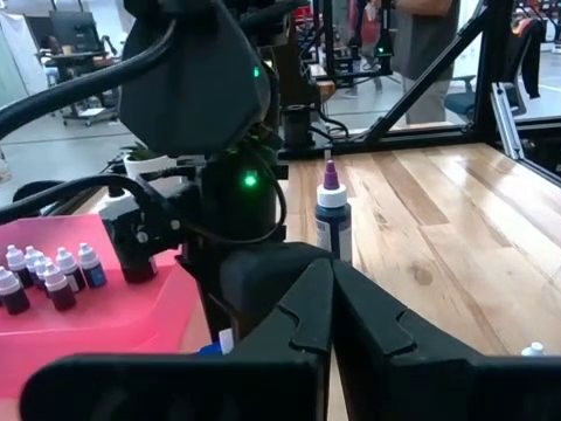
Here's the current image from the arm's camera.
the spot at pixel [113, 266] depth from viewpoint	0.45 meters
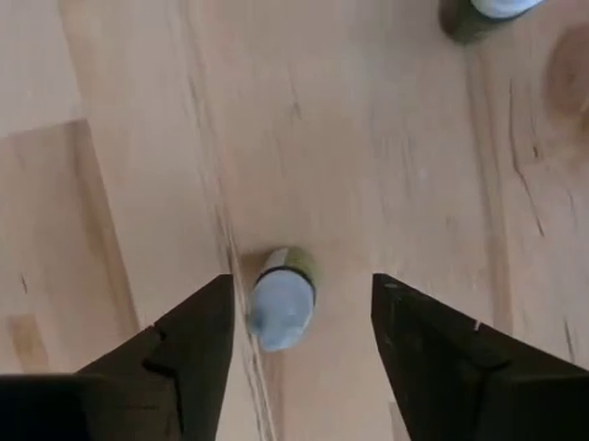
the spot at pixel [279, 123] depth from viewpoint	0.13 meters
